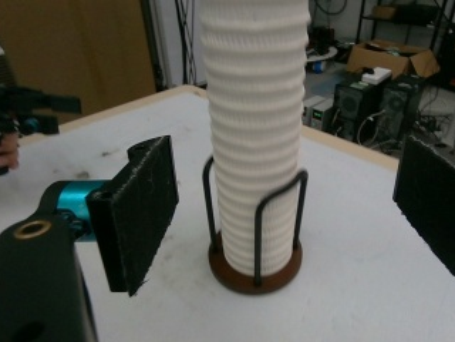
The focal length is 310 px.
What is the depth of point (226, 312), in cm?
30.2
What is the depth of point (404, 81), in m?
1.780
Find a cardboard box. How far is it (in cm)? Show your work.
Location: (407, 60)
Opposite edges: (350, 54), (438, 65)
Apparent size = √((438 − 350)² + (65 − 54)²) = 89 px
True size ≈ 70.8 cm
Depth = focal length × true size ÷ apparent size = 310 × 70.8 ÷ 89 = 246.6 cm
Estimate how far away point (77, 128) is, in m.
0.620
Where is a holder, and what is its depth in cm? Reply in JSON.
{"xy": [245, 284], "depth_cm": 31.6}
